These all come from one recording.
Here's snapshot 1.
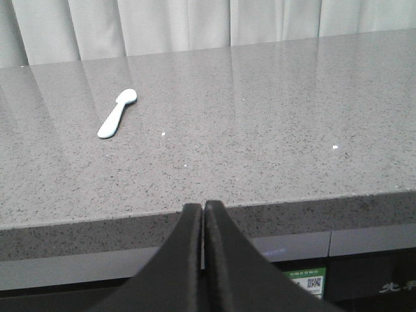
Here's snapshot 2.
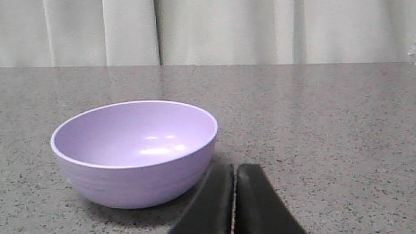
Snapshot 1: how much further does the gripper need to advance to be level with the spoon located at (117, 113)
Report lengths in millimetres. 350 millimetres ahead.
